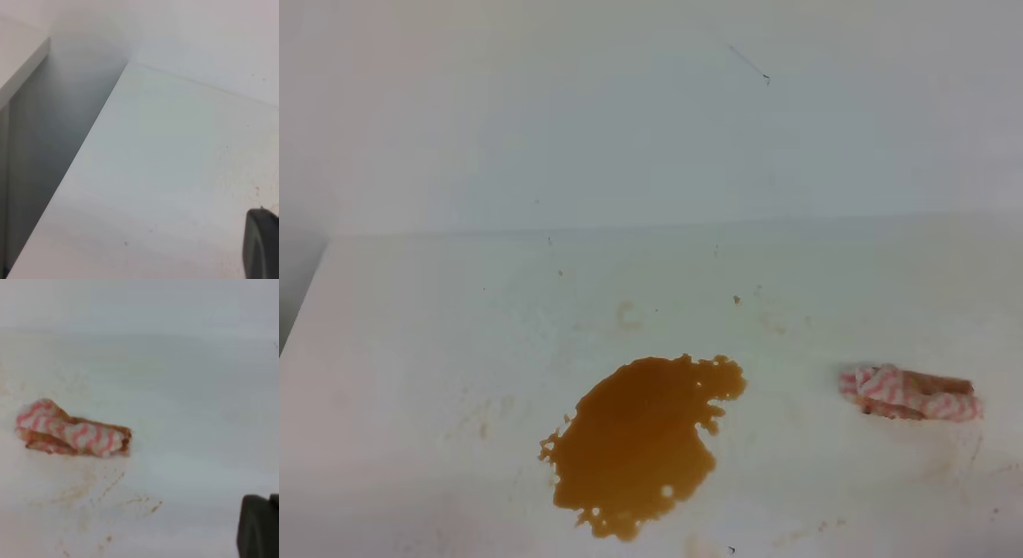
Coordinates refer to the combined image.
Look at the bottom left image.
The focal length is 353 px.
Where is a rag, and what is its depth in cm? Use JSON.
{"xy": [71, 431], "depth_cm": 32.8}
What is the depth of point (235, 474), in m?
0.34
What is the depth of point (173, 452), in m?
0.36
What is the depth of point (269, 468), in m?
0.35
